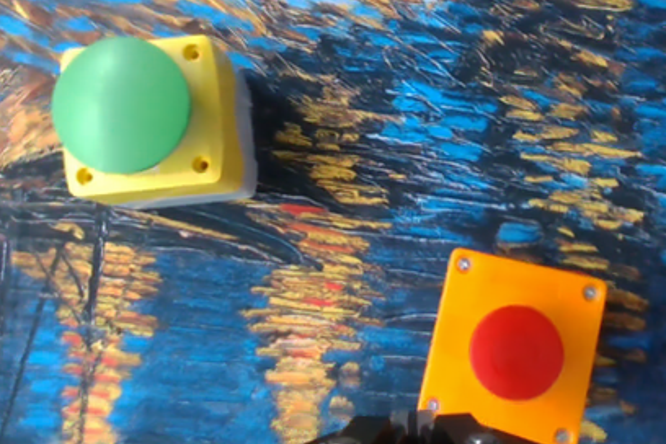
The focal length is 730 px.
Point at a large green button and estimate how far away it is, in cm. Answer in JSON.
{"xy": [121, 105], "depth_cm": 31.7}
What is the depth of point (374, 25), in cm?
40.8
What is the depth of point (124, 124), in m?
0.32
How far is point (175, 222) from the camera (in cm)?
40.0
